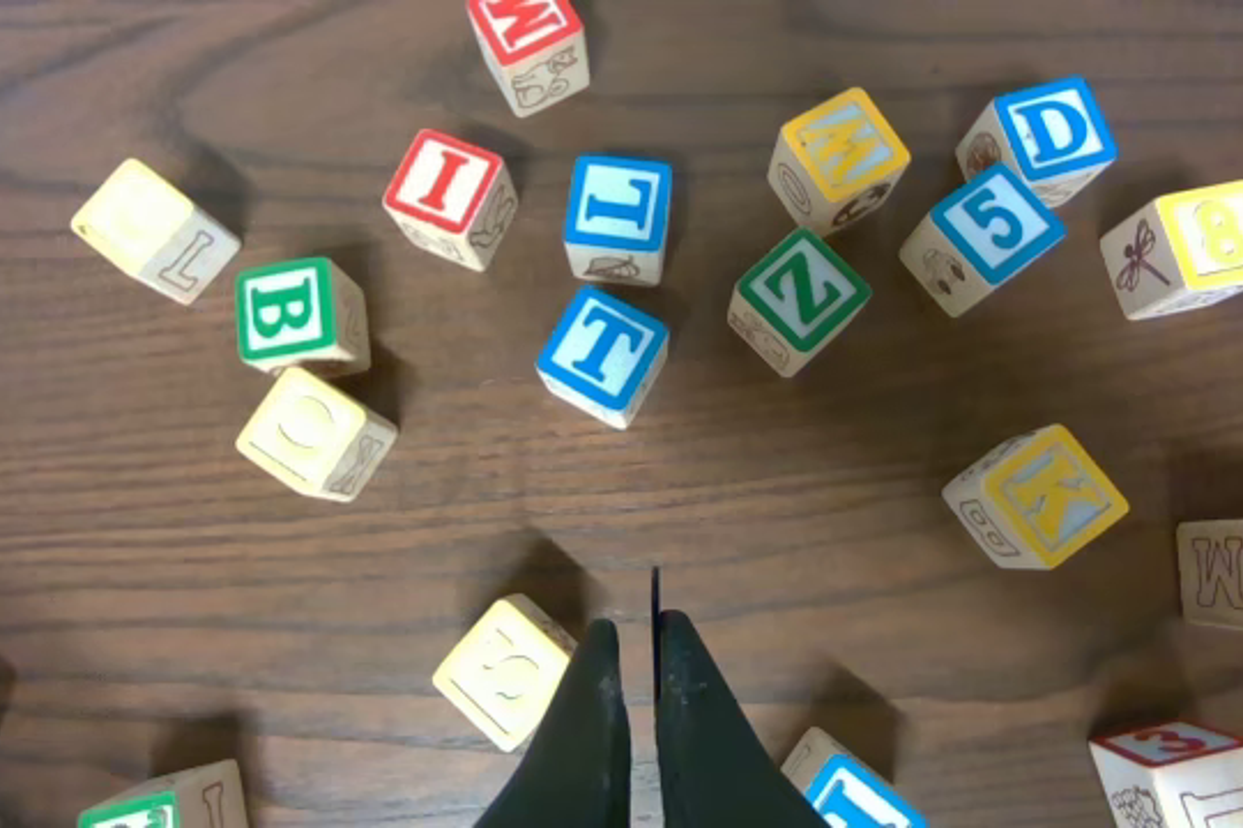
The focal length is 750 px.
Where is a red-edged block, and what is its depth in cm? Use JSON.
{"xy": [450, 194], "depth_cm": 23.1}
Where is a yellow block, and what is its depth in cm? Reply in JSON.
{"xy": [136, 210], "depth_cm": 23.4}
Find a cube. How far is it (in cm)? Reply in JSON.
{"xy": [1191, 251], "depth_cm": 21.7}
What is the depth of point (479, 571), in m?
0.24
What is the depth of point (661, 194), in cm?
22.8
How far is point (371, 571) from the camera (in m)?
0.24
